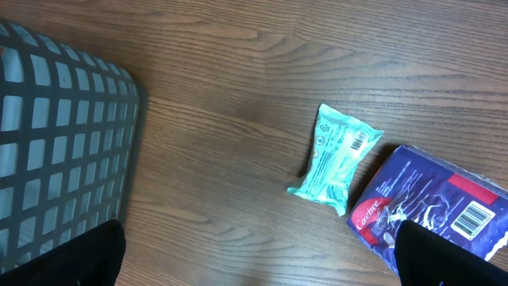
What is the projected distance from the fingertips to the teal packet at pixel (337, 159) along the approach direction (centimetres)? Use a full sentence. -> Along the gripper's pointing direction, the teal packet at pixel (337, 159) lies ahead of the fingertips by 21.6 cm.
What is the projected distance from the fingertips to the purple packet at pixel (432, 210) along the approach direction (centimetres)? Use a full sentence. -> Along the gripper's pointing direction, the purple packet at pixel (432, 210) lies ahead of the fingertips by 12.4 cm.
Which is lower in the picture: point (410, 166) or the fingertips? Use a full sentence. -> The fingertips are lower in the picture.
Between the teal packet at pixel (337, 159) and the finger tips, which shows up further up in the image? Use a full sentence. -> In the image, the teal packet at pixel (337, 159) appears further up.
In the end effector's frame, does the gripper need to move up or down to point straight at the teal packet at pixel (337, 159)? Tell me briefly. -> Go down.
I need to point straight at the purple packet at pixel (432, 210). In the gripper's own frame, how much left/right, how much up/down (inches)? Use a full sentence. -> Move the gripper 6.8 in to the right and 3.8 in down.
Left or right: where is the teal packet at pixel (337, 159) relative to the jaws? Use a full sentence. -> For alignment with the teal packet at pixel (337, 159), the direction of travel is right.
